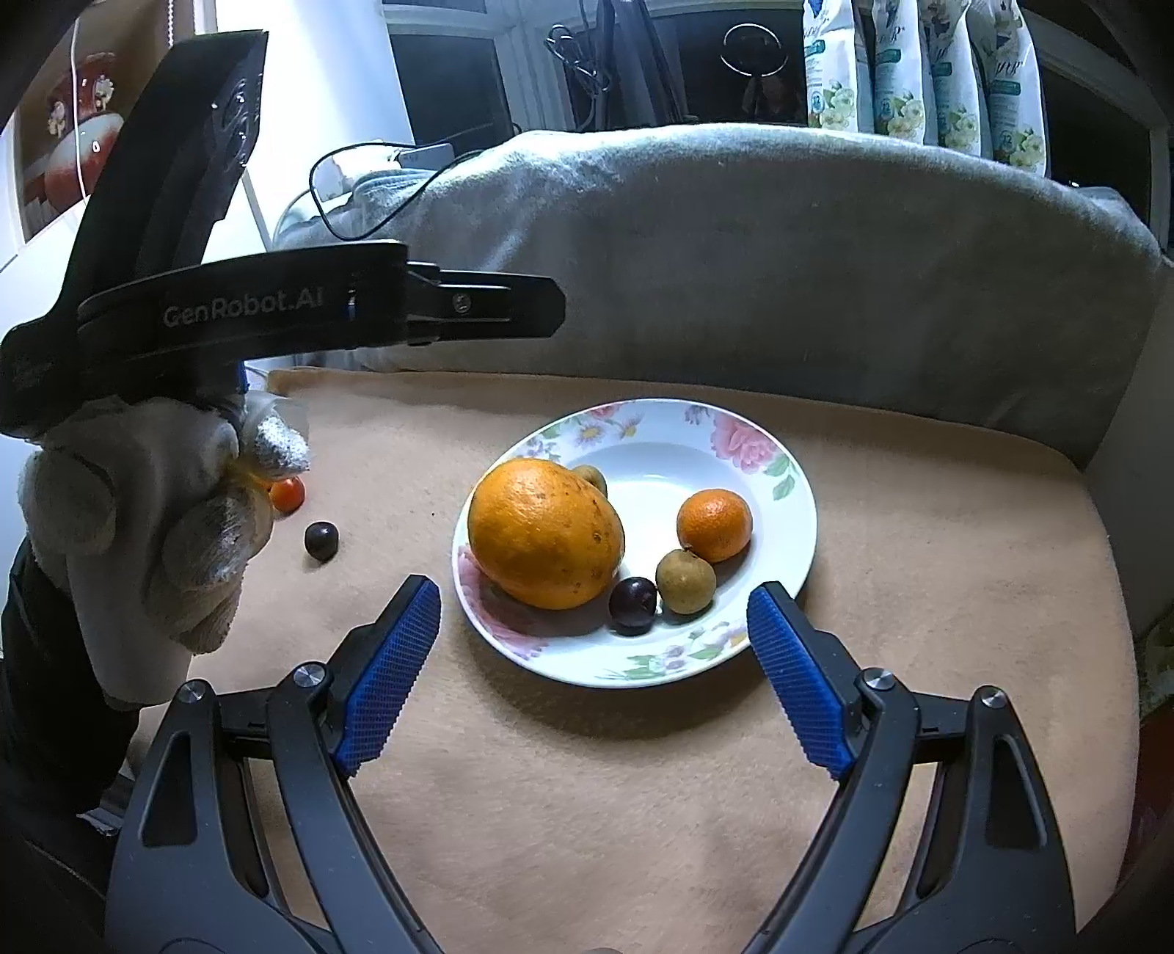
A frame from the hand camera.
(1) width of the dark fruit located at (633, 597)?
A. 4.0 centimeters
B. 2.2 centimeters
Solution: B
(2) Estimate depth: the small orange tomato.
A. 66.2 centimeters
B. 31.3 centimeters
Solution: B
(3) Order the flowered white plate and the dark fruit located at (633, 597) by distance to the camera: which is closest?
A. the dark fruit
B. the flowered white plate
Solution: A
